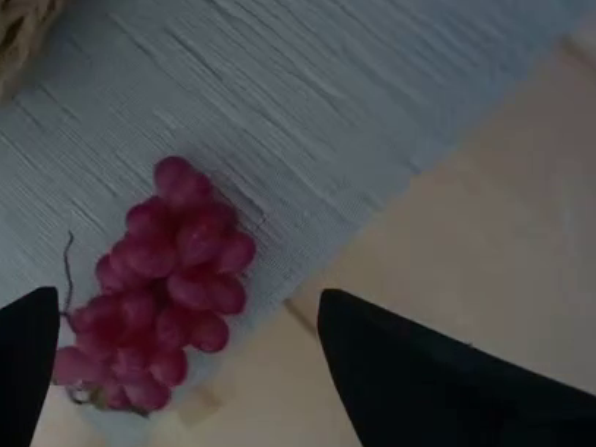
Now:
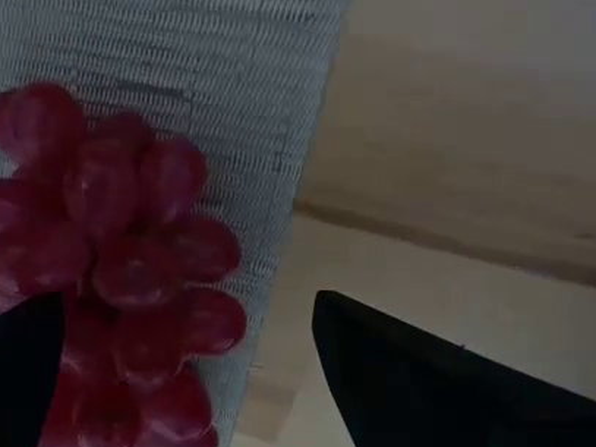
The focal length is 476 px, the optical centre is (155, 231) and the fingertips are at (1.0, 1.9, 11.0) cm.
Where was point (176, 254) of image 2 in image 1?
[214, 290]
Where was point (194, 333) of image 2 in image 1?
[200, 333]
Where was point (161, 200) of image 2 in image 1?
[223, 261]
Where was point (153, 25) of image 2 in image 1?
[269, 173]
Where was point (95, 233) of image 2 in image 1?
[184, 260]
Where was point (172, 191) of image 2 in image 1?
[232, 260]
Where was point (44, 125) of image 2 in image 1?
[192, 195]
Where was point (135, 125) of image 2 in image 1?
[231, 214]
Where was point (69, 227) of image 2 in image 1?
[177, 249]
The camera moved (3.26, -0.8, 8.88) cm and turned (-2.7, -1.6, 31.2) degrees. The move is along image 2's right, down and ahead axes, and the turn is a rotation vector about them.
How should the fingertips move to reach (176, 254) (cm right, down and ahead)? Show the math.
Same point in image 1: (214, 290)
Lens distortion: small
With the camera's turn undone = (214, 290) rotated by (2.7, 1.6, -31.2) degrees = (243, 226)
Disparity in x = 243 − 176 = 67 px
Pixels from centre = 243 − 155 = 88 px
Depth = (focal length × move right − pixels from centre × move ahead) / disparity = (476 × 3.26 − 88 × 8.88) / 67 = (1551.76 − 781.44) / 67 = 770.32 / 67 = 11.5 cm
Right of the camera = (x − centre x) × depth / focal length = (176 − 155) × 11.5 / 476 = 0.5 cm
Down from the camera = (y − centre y) × depth / focal length = (254 − 231) × 11.5 / 476 = 0.6 cm
From the fingertips = (right, down, depth) − fingertips = (0.5, 0.6, 11.5) − (1.0, 1.9, 11.0) = (-0.5, -1.3, 0.5) cm
Between the fingers? maybe
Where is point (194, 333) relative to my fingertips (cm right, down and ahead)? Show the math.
Same point in image 1: (200, 333)
Lens distortion: small
With the camera's turn undone = (200, 333) rotated by (2.7, 1.6, -31.2) degrees = (253, 270)
Disparity in y = 270 − 333 = -63 px
Pixels from centre = 270 − 231 = 39 px
Depth = (focal length × move down − pixels from centre × move ahead) / disparity = (476 × (-0.8) − 39 × 8.88) / (-63) = (-380.8 − 346.32) / (-63) = -727.12 / (-63) = 11.5 cm
Right of the camera = (x − centre x) × depth / focal length = (194 − 155) × 11.5 / 476 = 0.9 cm
Down from the camera = (y − centre y) × depth / focal length = (333 − 231) × 11.5 / 476 = 2.5 cm
From the fingertips = (right, down, depth) − fingertips = (0.9, 2.5, 11.5) − (1.0, 1.9, 11.0) = (-0.1, 0.6, 0.5) cm
Between the fingers? yes
